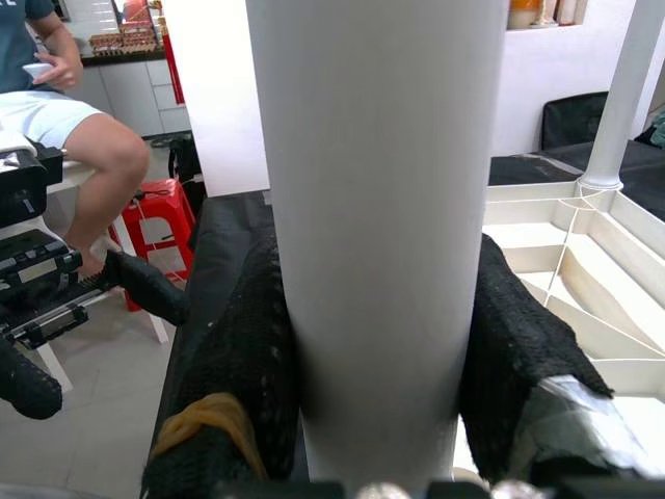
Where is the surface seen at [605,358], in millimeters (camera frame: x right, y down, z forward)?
(226, 94, 347)

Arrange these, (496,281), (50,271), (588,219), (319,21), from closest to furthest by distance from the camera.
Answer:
(319,21) → (496,281) → (50,271) → (588,219)

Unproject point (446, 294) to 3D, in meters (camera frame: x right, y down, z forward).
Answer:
(0.016, 0.007, 0.059)

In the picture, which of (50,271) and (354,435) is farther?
(50,271)

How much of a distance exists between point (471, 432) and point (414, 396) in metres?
0.015

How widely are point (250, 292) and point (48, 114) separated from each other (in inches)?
46.45

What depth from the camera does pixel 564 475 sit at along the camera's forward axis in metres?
0.062

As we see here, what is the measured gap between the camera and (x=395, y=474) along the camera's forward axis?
7.6 centimetres

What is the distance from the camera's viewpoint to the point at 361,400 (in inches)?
2.62

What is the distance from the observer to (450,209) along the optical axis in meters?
0.055

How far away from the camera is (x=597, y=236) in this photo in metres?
0.534

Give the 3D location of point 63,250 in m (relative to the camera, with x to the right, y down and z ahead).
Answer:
(-0.157, 0.003, 0.247)

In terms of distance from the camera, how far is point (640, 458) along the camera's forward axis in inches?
2.33

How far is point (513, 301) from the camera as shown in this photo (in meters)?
0.066

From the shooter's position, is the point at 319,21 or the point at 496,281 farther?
the point at 496,281

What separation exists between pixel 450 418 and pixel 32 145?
0.315 metres

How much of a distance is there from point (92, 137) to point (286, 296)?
3.676 feet

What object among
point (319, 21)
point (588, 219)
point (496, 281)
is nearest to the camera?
point (319, 21)

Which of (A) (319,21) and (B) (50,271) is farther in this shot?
(B) (50,271)

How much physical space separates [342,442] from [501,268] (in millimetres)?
41

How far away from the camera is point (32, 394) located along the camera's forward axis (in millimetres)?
205

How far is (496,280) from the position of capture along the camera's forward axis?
0.071 m

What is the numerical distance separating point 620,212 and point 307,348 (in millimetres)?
590
